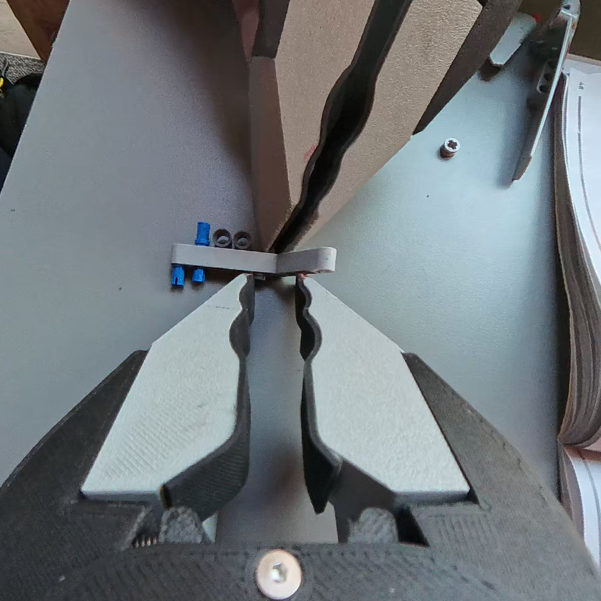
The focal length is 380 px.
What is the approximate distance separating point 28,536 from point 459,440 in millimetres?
75

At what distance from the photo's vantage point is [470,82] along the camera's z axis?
0.649 ft

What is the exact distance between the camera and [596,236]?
0.165 meters

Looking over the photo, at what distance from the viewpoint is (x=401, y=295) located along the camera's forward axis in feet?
0.532

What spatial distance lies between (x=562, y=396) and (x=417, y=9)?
15.1cm

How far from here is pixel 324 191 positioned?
136 mm

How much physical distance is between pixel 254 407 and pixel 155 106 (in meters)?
0.140

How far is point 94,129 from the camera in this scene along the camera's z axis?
16.2 cm

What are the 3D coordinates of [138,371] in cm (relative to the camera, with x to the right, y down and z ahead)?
(-3.9, 1.7, 8.6)

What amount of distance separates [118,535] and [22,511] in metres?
0.017

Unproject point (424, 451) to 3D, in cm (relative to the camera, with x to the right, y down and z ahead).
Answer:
(2.3, 2.9, 7.2)

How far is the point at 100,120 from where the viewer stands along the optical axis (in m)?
0.164

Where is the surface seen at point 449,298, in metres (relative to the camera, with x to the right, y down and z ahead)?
(0.062, 0.000, 0.165)

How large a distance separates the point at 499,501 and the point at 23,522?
7.7 centimetres

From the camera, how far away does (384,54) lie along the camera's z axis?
0.121 meters

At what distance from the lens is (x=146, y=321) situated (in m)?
0.144

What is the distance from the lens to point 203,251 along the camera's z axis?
0.485 ft
